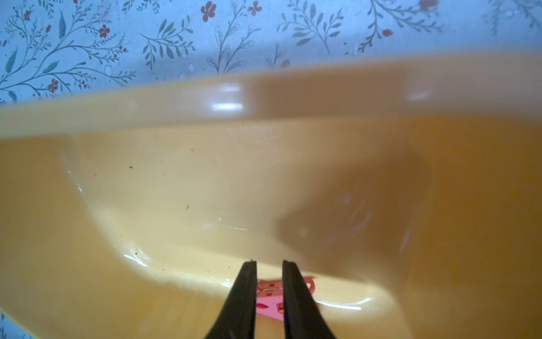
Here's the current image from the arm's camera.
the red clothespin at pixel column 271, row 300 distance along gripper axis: 0.5 inches
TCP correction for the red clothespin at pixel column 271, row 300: 0.1 inches right / 1.7 inches down
